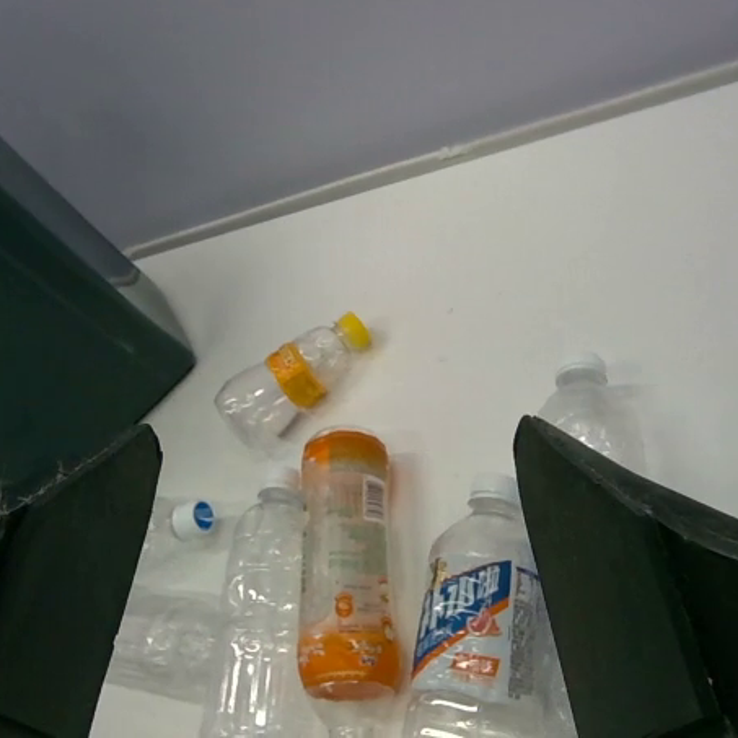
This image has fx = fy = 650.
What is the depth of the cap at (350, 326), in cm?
57.1
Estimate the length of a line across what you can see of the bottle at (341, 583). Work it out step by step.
True span ≈ 5.5 cm
Edges: (302, 583), (388, 583)
Apparent span = 388 − 302 = 86 px
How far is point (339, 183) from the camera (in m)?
0.79
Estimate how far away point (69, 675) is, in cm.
10.3
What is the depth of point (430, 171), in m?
0.71
